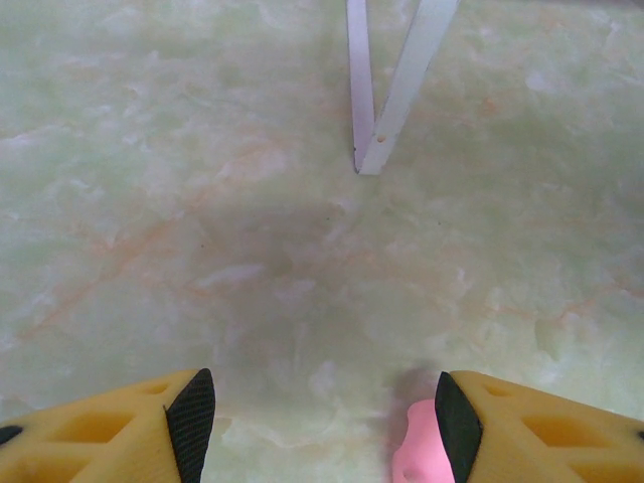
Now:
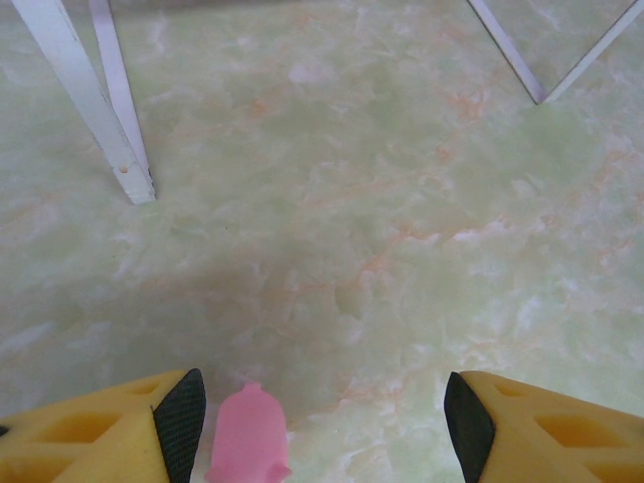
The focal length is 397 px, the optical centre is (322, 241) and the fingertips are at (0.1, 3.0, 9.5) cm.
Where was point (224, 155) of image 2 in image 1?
[448, 147]
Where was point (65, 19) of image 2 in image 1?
out of view
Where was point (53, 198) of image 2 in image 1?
[282, 144]
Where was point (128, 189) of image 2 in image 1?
[368, 157]
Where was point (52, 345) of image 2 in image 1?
[261, 289]
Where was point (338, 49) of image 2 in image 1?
[582, 64]
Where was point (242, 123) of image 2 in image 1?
[470, 118]
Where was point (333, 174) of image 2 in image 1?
[554, 199]
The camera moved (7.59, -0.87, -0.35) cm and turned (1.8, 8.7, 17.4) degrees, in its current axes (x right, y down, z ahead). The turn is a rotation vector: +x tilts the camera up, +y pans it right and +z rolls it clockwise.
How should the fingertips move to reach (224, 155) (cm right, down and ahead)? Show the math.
Match in image 1: (448, 147)
Lens distortion: small
With the camera's turn undone = (448, 147) rotated by (-1.8, -8.7, -17.4) degrees = (354, 139)
Parallax in x = 354 - 224 = 130 px
Pixels from centre = 354 - 322 = 32 px
Depth = (focal length * move right - pixels from centre * move ahead) / parallax = (397 * 7.59 - 32 * (-0.35)) / 130 = (3013.23 - (-11.2)) / 130 = 3024.43 / 130 = 23.3 cm
Right of the camera = (x - centre x) * depth / focal length = (224 - 322) * 23.3 / 397 = -5.8 cm
Down from the camera = (y - centre y) * depth / focal length = (155 - 241) * 23.3 / 397 = -5.0 cm
Offset = (right, down, depth) - fingertips = (-5.8, -5.0, 23.3) - (0.1, 3.0, 9.5) = (-5.9, -8.0, 13.8) cm
Would closing now pinch that exact spot? no
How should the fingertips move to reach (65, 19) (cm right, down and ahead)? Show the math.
Match in image 1: out of view, so can't triangulate
Depth by eye: about 11.6 cm
Right of the camera = (x - centre x) * depth / focal length = (65 - 322) * 11.6 / 397 = -7.5 cm
Down from the camera = (y - centre y) * depth / focal length = (19 - 241) * 11.6 / 397 = -6.5 cm
Offset = (right, down, depth) - fingertips = (-7.5, -6.5, 11.6) - (0.1, 3.0, 9.5) = (-7.6, -9.5, 2.1) cm
Would closing now pinch that exact spot? no
